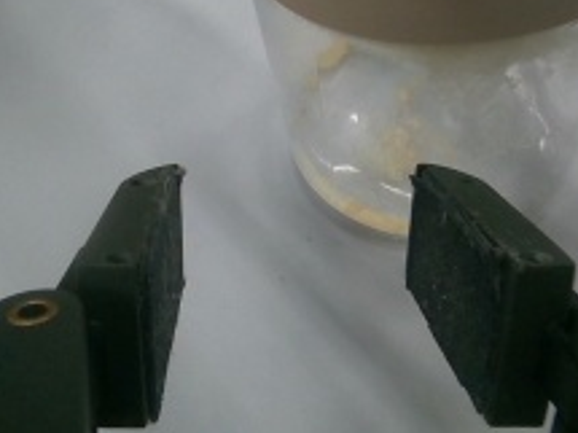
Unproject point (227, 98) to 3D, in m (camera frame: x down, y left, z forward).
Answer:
(-0.039, 0.021, 0.190)

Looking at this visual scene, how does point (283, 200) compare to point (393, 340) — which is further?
point (283, 200)

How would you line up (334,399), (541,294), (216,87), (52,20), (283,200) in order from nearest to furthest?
(541,294) → (334,399) → (283,200) → (216,87) → (52,20)

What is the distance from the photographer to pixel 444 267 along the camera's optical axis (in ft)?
0.298

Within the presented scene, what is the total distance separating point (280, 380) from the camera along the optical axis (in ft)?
0.479

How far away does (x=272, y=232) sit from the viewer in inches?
6.50

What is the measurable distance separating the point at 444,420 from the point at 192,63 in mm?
137

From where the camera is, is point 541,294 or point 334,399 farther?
point 334,399

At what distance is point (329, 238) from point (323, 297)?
1.7 cm

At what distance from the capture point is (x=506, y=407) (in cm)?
7.8

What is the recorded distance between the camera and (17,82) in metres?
0.210

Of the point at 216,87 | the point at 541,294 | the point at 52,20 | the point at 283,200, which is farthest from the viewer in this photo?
the point at 52,20

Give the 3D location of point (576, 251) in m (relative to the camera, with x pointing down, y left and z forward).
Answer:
(0.008, -0.071, 0.150)

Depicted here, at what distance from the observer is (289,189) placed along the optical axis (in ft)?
0.560

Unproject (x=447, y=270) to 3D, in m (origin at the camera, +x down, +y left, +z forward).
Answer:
(0.008, -0.024, 0.090)

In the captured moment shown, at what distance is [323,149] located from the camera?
0.570 ft

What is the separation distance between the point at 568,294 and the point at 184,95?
14.7 centimetres

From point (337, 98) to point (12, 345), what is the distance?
13.6cm

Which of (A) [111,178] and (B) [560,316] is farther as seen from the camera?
(A) [111,178]

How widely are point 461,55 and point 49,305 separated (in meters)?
0.071

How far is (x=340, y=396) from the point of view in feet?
0.467

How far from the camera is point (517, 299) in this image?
0.240 ft

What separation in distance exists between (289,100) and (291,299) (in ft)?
0.206
